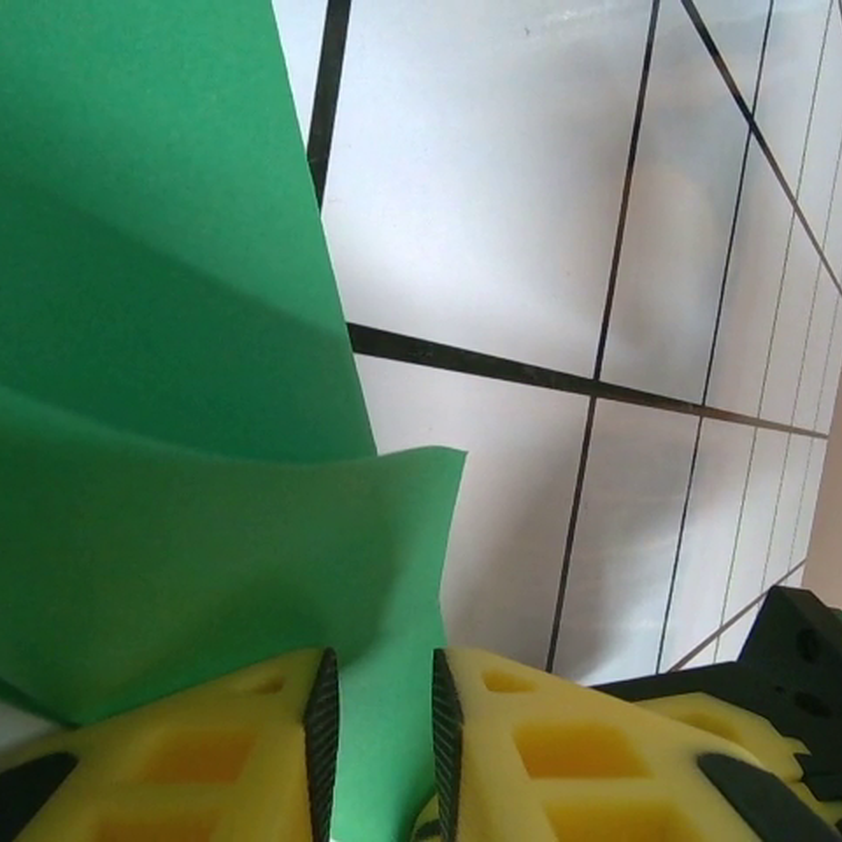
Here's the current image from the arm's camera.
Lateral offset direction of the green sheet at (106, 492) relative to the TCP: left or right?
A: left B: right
A
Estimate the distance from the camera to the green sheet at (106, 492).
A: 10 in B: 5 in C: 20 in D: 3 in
D
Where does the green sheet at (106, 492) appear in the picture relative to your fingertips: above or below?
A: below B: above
B
